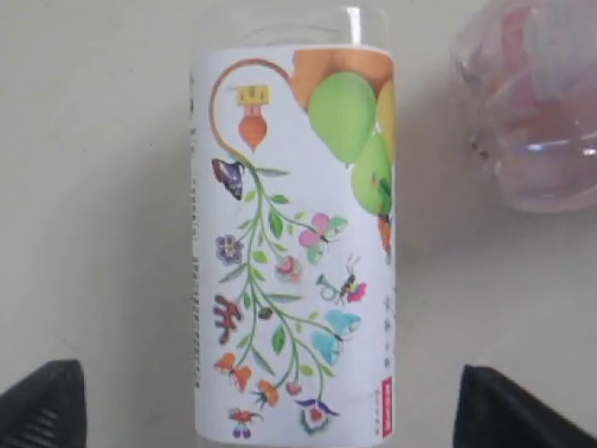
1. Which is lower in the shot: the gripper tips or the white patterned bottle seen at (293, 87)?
the gripper tips
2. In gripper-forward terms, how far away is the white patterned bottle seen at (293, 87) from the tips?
~6.2 cm
